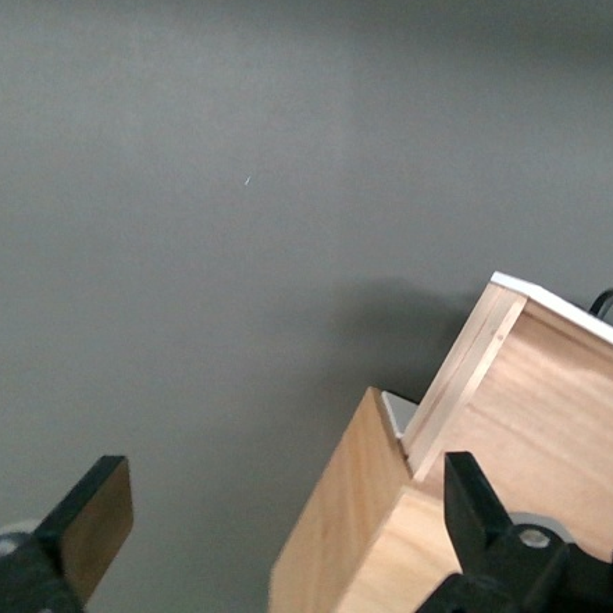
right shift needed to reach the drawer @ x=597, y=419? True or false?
True
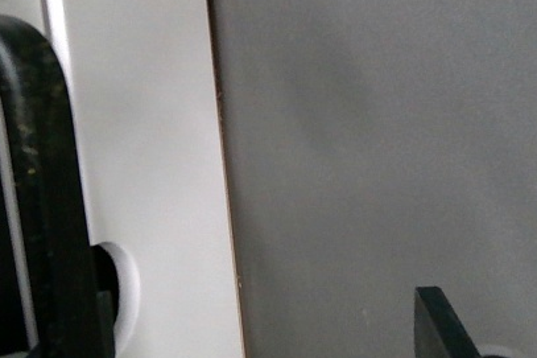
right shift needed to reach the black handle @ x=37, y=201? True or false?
False
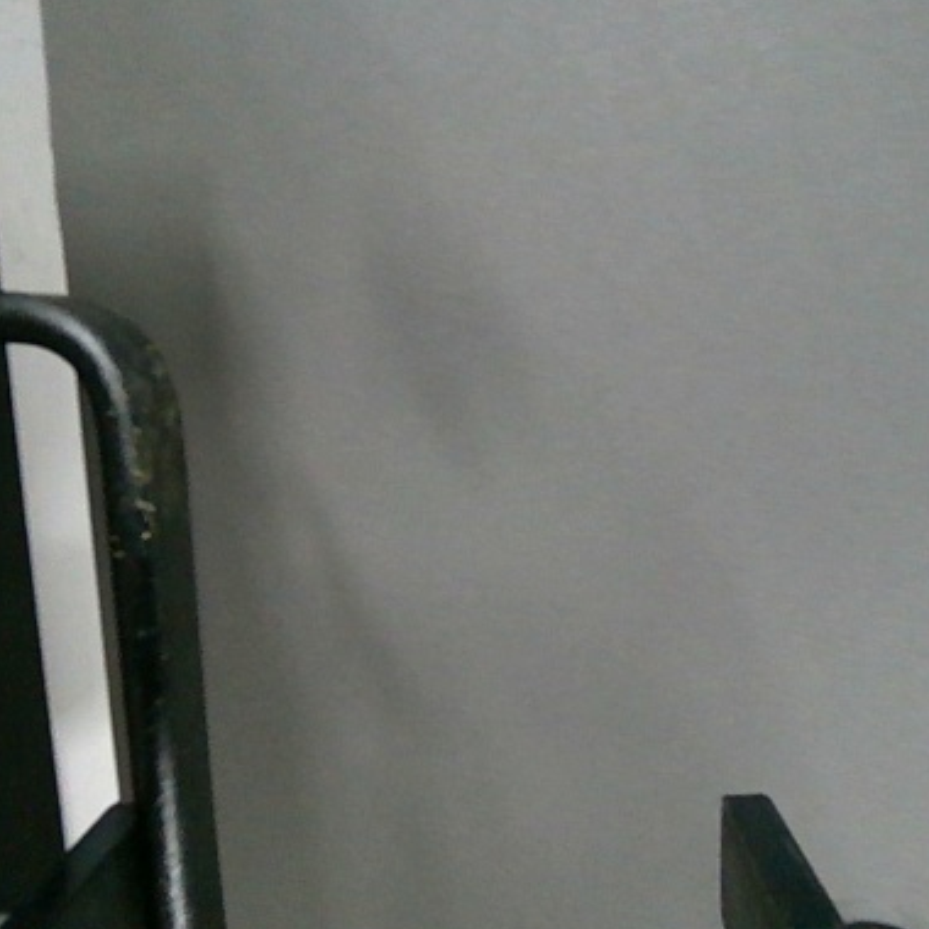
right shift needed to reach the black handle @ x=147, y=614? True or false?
False
